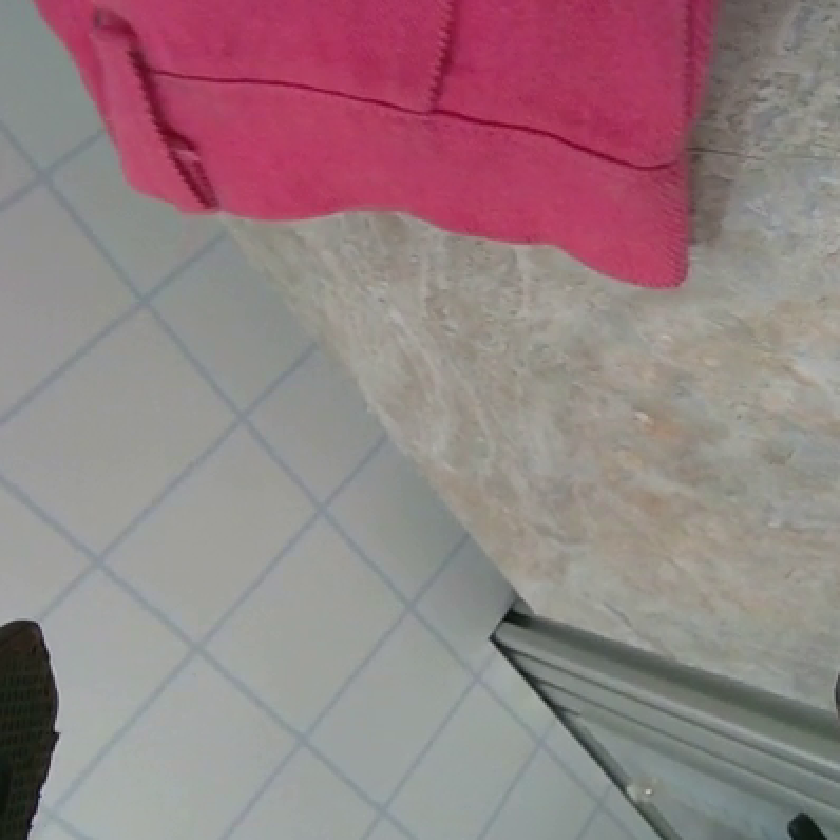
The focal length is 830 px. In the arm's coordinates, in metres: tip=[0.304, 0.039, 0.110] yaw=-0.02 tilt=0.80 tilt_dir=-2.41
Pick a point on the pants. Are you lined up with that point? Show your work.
Pants: at (395, 36)
Going straight down, the gripper lands at: (818, 152)
Offset right in the picture ≈ -0.071 m
Offset up in the picture ≈ 0.009 m
Picture right, in the arm's axes = (cos(yaw), sin(yaw)) = (cos(-0.02), sin(-0.02)) = (1.000, -0.020)
Picture up, in the arm's axes = (-sin(yaw), cos(yaw)) = (0.020, 1.000)
Move = offset right · picture right + offset up · picture up = -0.071 · (1.000, -0.020) + 0.009 · (0.020, 1.000) = (-0.071, 0.010) m
New position = tip + move = (0.304, 0.039) + (-0.071, 0.010) = (0.233, 0.049) m
Length of the move = √((-0.071)² + 0.010²) = 0.072 m
Lined up (within 0.02 m)? 0.072 ≥ 0.02, so no
